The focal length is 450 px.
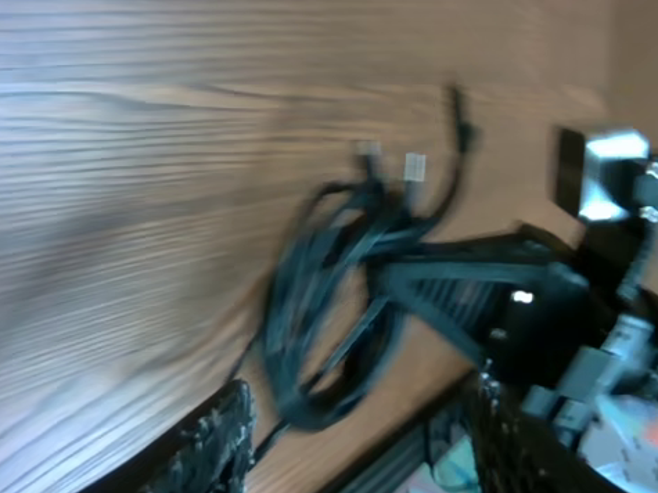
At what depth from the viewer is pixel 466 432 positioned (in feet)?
1.86

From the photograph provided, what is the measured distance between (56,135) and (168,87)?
0.07 metres

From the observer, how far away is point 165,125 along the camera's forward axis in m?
0.29

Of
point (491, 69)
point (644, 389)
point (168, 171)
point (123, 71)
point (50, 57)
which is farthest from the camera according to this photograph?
point (491, 69)

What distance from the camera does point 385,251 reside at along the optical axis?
0.700ft

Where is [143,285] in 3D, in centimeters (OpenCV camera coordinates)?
(-11.6, 2.5, 29.4)

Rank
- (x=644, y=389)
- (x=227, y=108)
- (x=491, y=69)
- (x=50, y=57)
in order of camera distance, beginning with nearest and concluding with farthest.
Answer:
1. (x=644, y=389)
2. (x=50, y=57)
3. (x=227, y=108)
4. (x=491, y=69)

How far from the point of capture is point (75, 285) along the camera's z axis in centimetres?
26.9

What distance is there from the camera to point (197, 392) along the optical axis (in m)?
0.33

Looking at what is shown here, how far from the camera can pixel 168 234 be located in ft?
0.98

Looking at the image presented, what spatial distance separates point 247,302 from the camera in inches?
13.71

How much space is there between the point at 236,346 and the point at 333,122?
19.6 centimetres

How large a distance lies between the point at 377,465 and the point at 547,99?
1.846 ft

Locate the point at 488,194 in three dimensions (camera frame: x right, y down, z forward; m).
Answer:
(0.208, -0.068, 0.570)

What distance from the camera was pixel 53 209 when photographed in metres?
0.26

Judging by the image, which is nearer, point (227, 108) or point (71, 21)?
point (71, 21)

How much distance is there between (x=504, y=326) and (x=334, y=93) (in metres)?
0.25

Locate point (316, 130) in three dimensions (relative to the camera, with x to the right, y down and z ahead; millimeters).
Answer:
(-9, -94, 368)

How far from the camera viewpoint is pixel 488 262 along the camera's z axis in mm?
200

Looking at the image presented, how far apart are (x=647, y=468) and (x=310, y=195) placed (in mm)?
403

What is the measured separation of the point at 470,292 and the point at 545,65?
56.2 cm

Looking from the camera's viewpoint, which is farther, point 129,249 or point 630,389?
point 129,249

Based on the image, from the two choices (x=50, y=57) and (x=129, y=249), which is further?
(x=129, y=249)
